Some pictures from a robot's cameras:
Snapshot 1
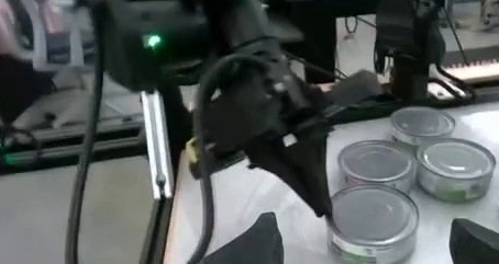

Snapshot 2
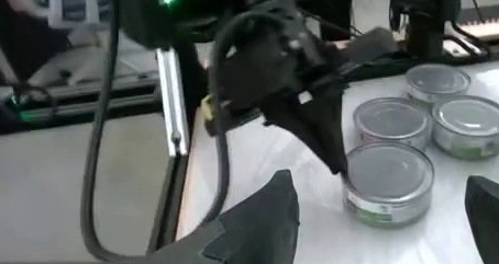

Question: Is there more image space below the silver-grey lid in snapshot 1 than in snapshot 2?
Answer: no

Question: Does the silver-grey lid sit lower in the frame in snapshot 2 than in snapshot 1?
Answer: no

